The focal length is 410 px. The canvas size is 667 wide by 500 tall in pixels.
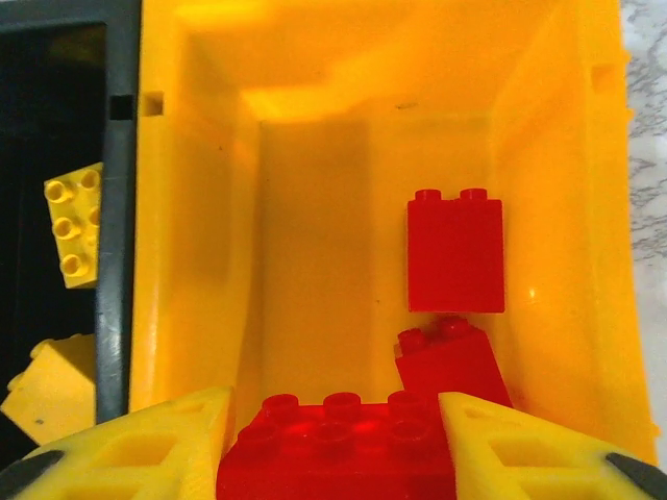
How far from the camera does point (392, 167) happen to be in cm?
17.5

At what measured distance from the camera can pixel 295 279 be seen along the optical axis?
17.7cm

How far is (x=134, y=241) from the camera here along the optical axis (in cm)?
10.8

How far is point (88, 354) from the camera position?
0.537ft

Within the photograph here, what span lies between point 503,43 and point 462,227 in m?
0.06

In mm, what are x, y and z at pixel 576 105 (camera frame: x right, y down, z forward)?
(59, -36, 99)

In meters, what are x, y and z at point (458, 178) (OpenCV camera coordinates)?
(0.052, -0.031, 0.172)

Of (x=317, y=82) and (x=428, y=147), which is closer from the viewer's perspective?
(x=317, y=82)

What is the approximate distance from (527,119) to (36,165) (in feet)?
0.71

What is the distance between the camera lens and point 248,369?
6.37 inches

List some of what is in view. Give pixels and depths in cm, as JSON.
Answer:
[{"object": "red lego", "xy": [339, 443], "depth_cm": 8.2}, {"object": "yellow bin", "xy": [314, 293], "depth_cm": 17.6}]

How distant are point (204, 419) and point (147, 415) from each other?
0.01 m

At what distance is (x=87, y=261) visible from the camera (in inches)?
6.62

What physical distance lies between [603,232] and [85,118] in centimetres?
19.7

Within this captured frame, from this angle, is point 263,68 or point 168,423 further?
point 263,68

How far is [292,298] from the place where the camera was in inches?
6.96

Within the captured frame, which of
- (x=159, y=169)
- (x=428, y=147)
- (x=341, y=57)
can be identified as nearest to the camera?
(x=159, y=169)

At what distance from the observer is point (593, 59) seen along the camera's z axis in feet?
0.32
